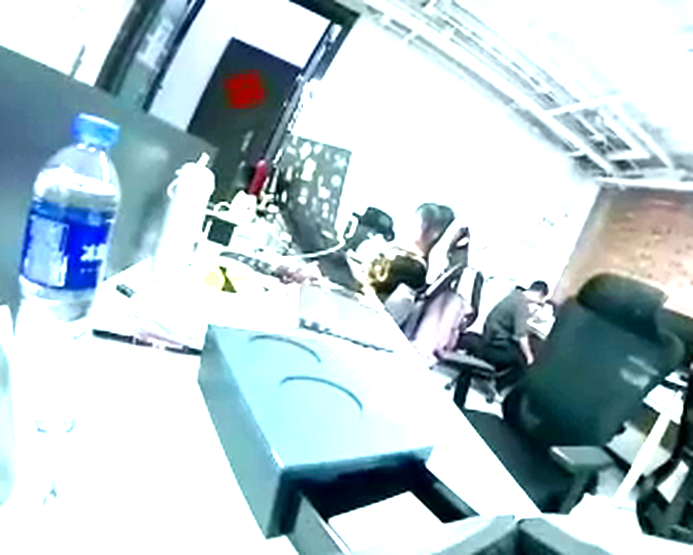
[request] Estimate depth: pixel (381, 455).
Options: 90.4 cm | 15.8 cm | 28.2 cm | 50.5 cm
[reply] 28.2 cm
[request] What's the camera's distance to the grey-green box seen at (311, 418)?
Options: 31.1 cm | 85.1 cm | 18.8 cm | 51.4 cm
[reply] 31.1 cm
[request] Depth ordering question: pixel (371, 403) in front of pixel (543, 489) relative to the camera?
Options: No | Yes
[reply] Yes
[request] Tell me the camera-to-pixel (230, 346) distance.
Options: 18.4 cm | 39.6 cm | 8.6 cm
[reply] 39.6 cm
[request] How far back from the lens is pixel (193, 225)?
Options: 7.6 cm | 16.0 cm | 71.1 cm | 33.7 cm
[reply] 71.1 cm
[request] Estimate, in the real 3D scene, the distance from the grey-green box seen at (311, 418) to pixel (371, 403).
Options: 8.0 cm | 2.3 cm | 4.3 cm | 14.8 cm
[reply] 8.0 cm
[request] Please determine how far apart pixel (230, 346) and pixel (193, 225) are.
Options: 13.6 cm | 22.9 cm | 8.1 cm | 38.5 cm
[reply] 38.5 cm
